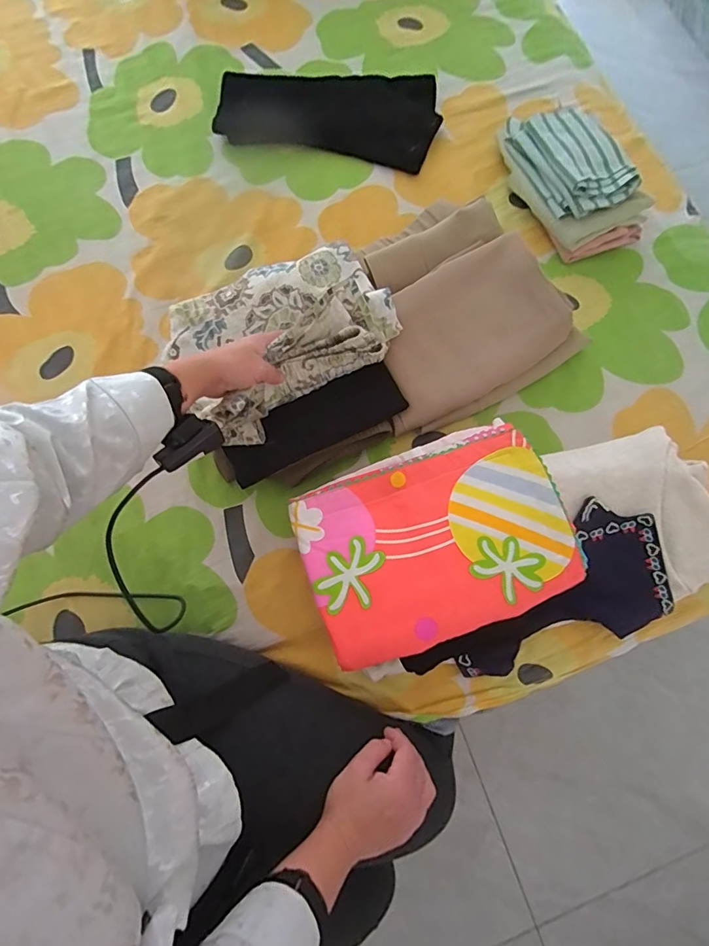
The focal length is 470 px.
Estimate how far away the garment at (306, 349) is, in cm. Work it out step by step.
Edge pixels: (192, 410), (397, 313)
Physical size ≈ 29.1 cm
Size in pixels = √((397 - 192)² + (410 - 313)²) = 227 px
Depth = focal length × physical size / size in pixels = 470 × 29.1 / 227 = 60.3 cm
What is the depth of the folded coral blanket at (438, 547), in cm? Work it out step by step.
Edge pixels: (313, 597), (562, 501)
Physical size ≈ 31.0 cm
Size in pixels = √((562 - 313)² + (597 - 501)²) = 267 px
Depth = focal length × physical size / size in pixels = 470 × 31.0 / 267 = 54.6 cm
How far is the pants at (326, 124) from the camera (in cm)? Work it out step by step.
Edge pixels: (212, 120), (441, 124)
Physical size ≈ 38.7 cm
Size in pixels = √((441 - 212)² + (124 - 120)²) = 229 px
Depth = focal length × physical size / size in pixels = 470 × 38.7 / 229 = 79.4 cm
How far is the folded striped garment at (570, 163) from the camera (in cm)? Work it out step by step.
Edge pixels: (537, 113), (609, 209)
Physical size ≈ 18.2 cm
Size in pixels = √((609 - 537)² + (209 - 113)²) = 120 px
Depth = focal length × physical size / size in pixels = 470 × 18.2 / 120 = 71.3 cm
